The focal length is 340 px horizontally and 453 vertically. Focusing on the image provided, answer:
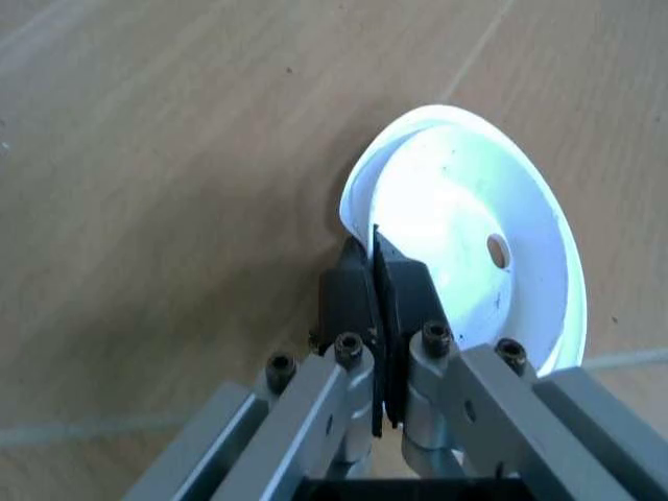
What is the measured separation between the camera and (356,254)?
0.129 metres
